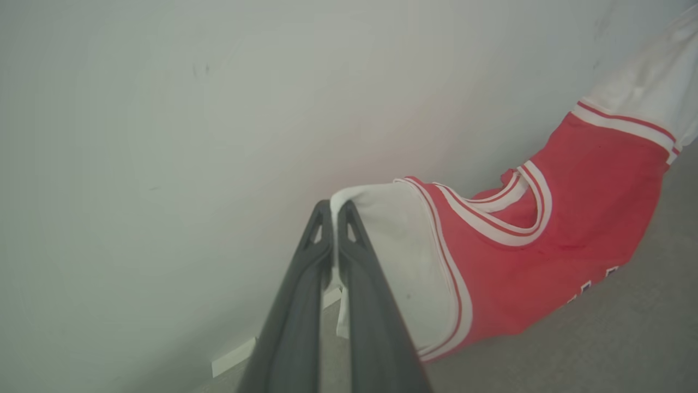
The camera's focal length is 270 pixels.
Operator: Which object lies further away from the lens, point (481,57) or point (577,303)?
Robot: point (481,57)
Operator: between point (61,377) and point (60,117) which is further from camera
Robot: point (61,377)
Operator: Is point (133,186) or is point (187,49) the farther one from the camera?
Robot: point (133,186)
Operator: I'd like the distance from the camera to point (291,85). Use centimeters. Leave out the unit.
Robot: 29.6
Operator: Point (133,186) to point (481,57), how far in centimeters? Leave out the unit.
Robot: 46.6
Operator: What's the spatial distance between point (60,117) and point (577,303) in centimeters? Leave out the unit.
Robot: 51.8
